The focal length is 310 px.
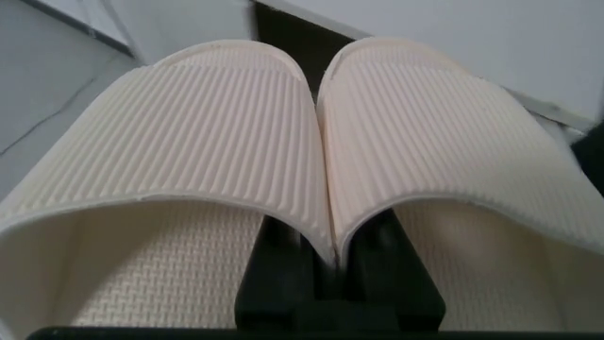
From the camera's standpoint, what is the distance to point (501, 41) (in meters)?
0.408

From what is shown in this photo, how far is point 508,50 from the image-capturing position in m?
0.413

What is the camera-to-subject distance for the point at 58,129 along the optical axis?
1.135 m

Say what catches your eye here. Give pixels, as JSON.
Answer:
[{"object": "cream slippers", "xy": [311, 142]}]
